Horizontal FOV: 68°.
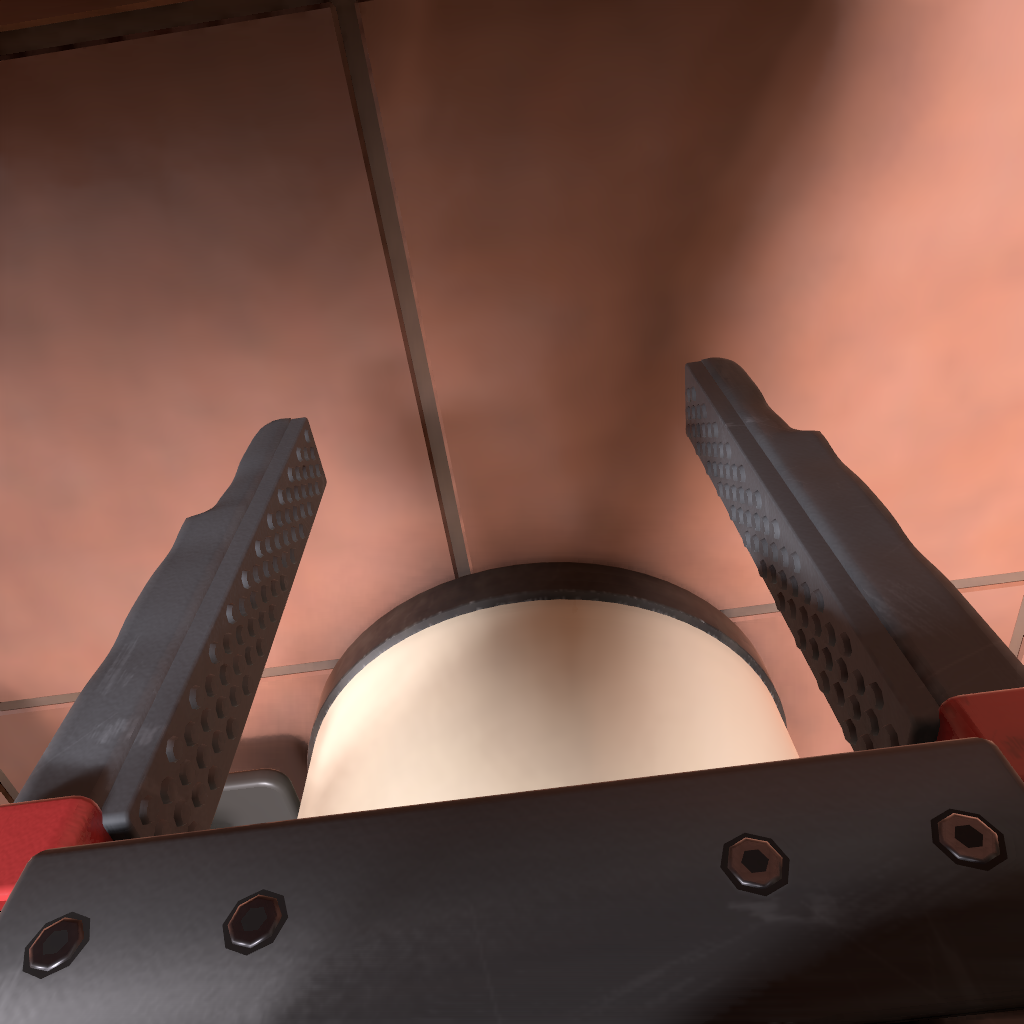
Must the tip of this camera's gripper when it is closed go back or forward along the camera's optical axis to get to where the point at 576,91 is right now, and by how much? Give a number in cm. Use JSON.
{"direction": "forward", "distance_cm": 8.6}

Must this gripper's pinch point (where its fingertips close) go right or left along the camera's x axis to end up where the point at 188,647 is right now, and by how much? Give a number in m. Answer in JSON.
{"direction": "left", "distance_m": 0.041}

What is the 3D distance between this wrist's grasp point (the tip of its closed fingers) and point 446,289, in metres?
0.137

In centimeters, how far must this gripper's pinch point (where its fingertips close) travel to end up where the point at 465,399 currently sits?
14.6

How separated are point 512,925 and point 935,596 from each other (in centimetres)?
6.5

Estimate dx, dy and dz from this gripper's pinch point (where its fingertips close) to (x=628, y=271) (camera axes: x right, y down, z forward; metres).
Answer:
(0.046, -0.071, 0.118)

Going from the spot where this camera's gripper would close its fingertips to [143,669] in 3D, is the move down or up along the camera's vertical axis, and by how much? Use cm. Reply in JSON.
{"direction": "down", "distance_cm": 4.0}

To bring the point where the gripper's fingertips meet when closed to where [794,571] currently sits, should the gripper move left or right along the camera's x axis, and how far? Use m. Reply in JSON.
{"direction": "right", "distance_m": 0.042}

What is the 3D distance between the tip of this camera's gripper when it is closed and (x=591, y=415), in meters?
0.155

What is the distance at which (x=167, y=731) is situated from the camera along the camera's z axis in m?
0.090

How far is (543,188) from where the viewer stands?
0.269m

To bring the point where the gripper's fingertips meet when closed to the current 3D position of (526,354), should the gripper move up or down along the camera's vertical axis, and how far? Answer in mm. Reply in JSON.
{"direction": "up", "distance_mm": 43}

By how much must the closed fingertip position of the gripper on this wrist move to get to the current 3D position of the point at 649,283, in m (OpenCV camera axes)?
(0.055, -0.067, 0.121)

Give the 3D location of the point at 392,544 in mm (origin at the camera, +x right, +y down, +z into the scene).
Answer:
(-54, 15, 346)

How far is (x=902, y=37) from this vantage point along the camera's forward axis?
0.249m

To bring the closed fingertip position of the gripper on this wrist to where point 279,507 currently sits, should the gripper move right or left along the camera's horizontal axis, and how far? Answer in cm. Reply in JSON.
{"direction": "left", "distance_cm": 4.0}

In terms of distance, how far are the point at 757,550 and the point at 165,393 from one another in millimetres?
259

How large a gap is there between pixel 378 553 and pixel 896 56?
0.271 metres

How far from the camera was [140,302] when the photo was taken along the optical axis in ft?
0.934

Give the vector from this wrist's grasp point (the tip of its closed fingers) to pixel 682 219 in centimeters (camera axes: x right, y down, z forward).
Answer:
(6.5, -8.7, 10.9)
